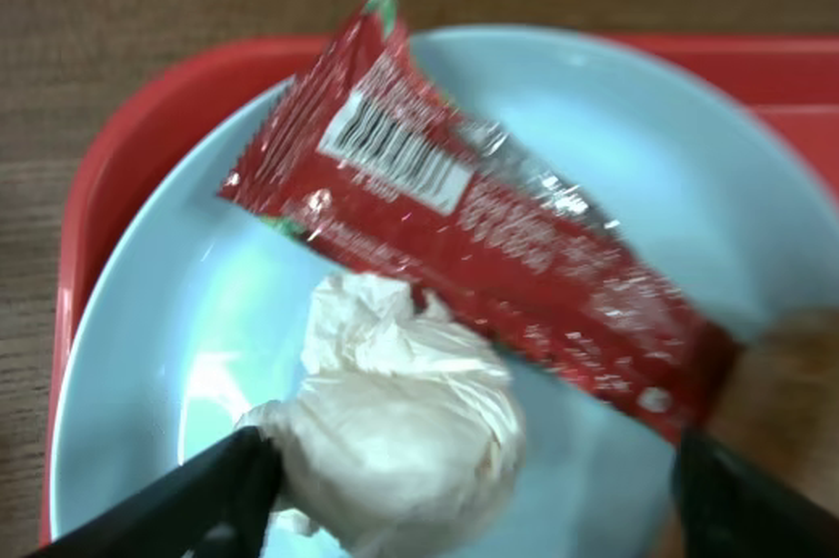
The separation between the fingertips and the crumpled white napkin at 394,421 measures 1.5 centimeters.
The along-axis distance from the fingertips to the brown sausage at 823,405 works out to 1.1 centimeters.
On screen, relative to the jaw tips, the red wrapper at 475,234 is higher.
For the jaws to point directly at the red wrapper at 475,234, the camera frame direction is up.
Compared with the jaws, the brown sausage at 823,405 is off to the right.
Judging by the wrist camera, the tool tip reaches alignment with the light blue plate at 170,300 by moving up.
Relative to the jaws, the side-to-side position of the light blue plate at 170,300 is 6.8 centimeters to the left.
